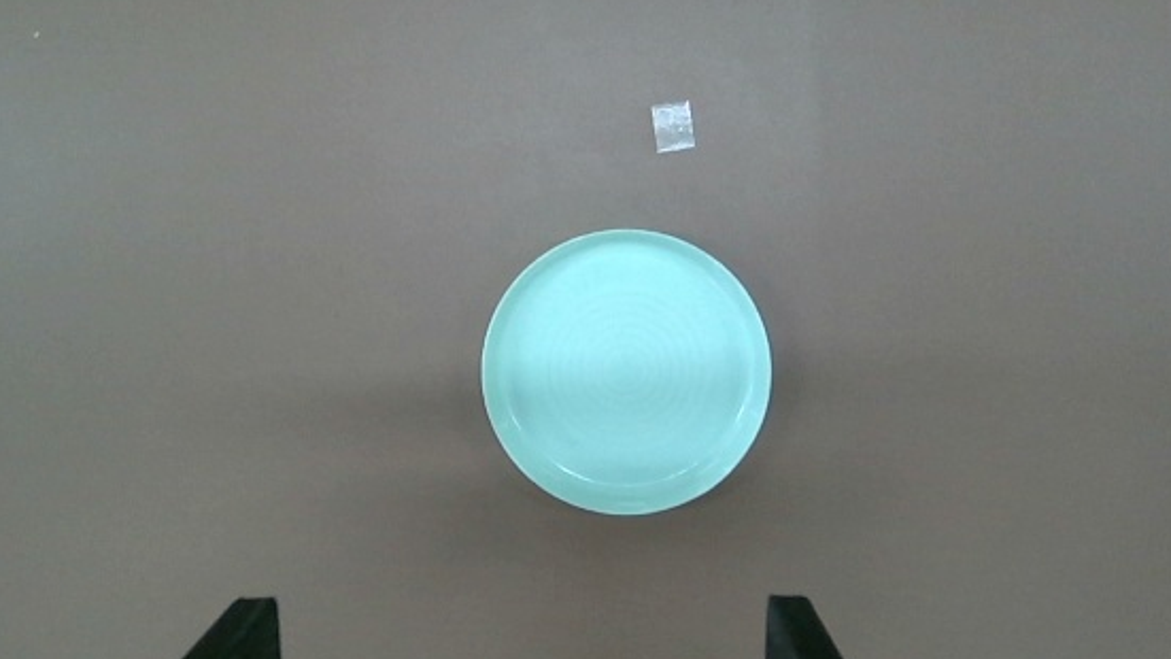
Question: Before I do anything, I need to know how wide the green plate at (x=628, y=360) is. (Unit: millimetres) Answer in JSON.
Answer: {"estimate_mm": 183}

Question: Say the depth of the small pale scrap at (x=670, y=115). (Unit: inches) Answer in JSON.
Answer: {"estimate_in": 20.4}

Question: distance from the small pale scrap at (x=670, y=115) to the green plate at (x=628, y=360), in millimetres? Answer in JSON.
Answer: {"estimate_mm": 158}

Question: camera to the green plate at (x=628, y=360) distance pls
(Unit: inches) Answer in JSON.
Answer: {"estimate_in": 21.0}

